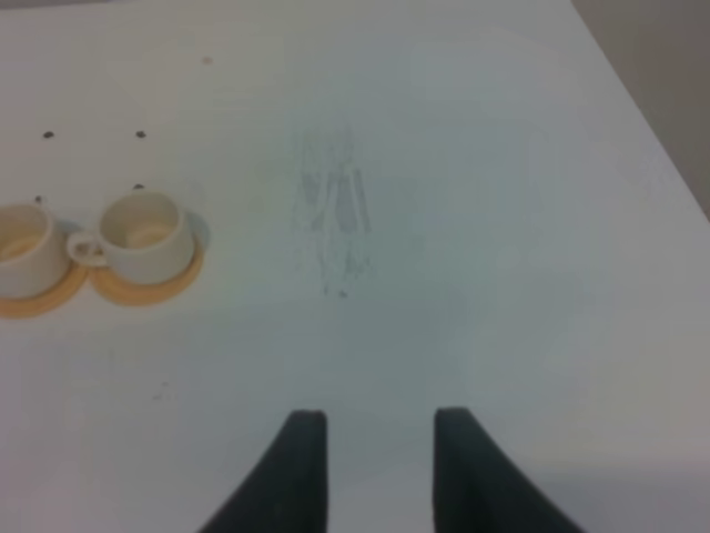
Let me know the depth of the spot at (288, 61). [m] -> approx. 0.567 metres
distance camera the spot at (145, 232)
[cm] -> approx. 41.9 centimetres
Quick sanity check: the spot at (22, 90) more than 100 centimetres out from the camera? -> nope
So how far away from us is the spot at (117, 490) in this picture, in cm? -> approx. 32.9 centimetres
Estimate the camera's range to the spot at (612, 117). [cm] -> approx. 51.3 centimetres
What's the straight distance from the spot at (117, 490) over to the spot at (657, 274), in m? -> approx. 0.330 metres
